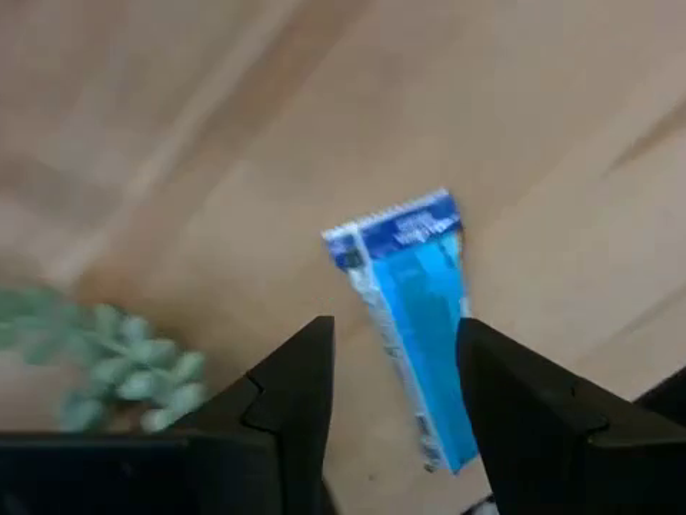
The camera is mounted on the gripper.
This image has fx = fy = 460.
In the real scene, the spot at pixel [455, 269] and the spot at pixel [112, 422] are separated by 0.118 meters, point to point.
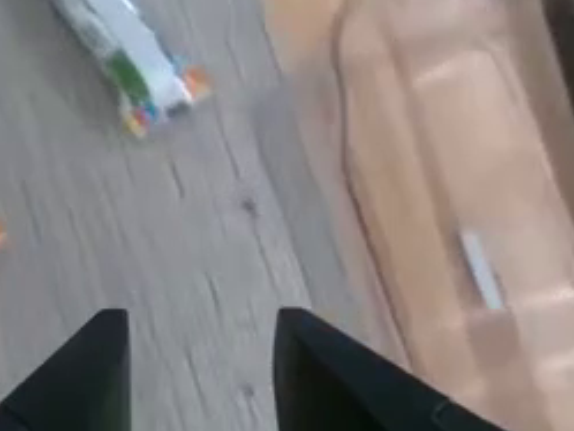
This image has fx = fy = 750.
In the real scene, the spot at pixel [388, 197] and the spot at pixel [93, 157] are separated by 0.147 meters, point to point.
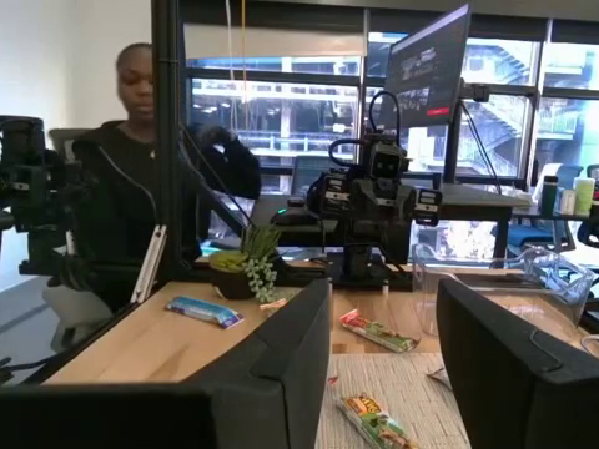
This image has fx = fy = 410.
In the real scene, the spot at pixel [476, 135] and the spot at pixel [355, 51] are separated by 1.235 meters, point to point.
